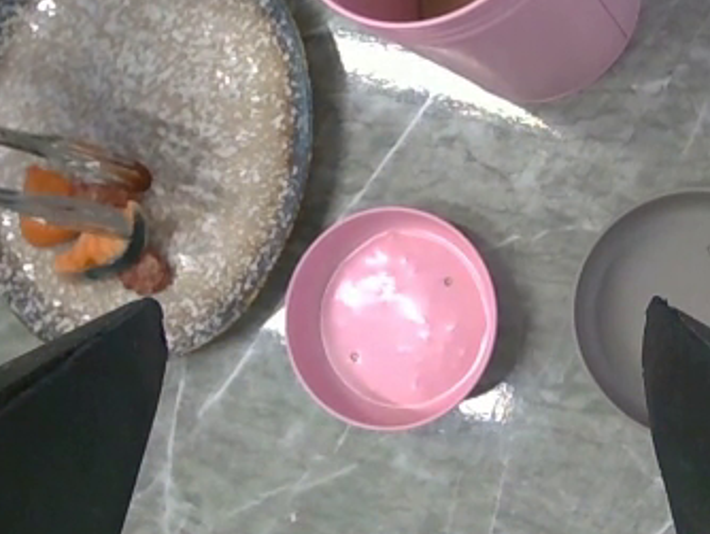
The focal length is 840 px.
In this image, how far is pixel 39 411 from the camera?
0.108 meters

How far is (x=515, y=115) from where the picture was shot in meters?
0.421

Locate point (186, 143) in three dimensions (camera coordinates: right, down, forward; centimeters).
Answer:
(-10.0, -7.4, 50.7)

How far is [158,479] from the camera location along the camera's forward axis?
53.4 centimetres

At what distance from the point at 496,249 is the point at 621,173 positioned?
74 mm

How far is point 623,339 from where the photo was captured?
0.391 m

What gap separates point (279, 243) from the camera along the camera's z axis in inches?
18.19

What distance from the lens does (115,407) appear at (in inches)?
5.19

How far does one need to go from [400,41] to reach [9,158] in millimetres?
369

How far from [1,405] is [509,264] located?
13.63 inches

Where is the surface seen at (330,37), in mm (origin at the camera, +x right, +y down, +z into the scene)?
(-14, -130, 469)

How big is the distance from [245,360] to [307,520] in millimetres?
97

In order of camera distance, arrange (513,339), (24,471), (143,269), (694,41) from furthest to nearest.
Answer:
(143,269)
(513,339)
(694,41)
(24,471)

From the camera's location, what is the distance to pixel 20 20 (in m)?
0.559

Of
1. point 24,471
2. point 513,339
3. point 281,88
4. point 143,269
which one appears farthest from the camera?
point 143,269

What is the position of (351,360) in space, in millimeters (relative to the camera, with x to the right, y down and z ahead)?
(-1, 49, 450)

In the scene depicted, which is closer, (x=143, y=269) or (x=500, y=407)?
(x=500, y=407)

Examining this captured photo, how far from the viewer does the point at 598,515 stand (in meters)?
0.408

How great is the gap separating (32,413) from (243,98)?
1.309ft

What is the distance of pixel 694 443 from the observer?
117 millimetres

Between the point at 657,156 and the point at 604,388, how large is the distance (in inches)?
4.46

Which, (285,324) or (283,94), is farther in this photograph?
(283,94)

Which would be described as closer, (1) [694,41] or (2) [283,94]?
(1) [694,41]
